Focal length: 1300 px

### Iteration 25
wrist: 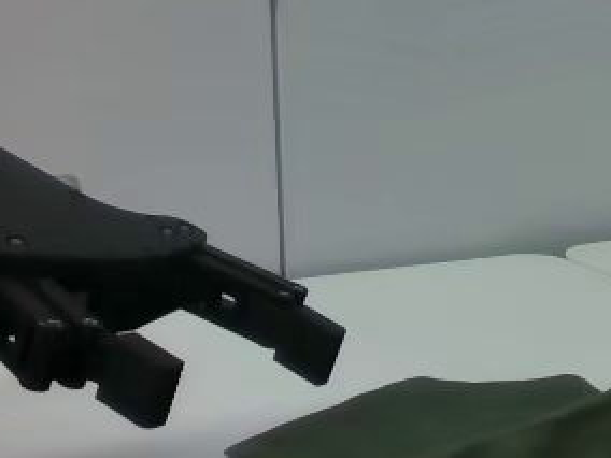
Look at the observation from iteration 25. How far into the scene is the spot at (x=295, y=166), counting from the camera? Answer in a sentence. It's 891 mm away.
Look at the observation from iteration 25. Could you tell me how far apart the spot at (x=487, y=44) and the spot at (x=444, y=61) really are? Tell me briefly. Roughly 35 mm.

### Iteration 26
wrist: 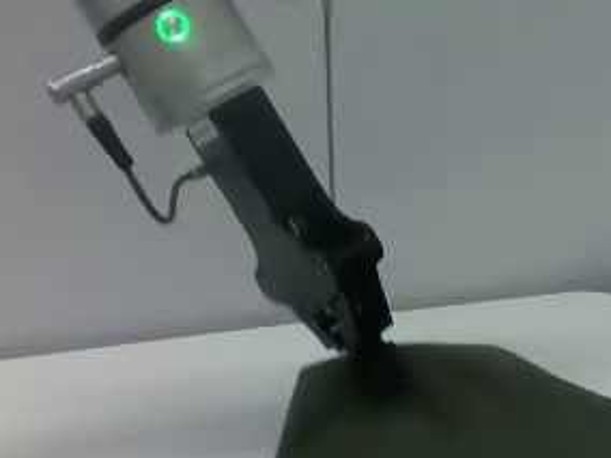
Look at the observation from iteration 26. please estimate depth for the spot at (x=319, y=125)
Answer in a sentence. It's 862 mm away.
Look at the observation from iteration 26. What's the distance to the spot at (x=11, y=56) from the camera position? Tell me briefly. Around 797 mm.
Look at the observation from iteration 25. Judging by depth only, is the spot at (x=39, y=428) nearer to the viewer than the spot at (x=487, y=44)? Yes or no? yes
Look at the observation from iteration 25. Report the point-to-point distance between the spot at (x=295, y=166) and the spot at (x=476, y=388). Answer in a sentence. It's about 293 mm.
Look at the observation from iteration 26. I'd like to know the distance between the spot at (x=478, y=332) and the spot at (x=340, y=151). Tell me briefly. 152 mm
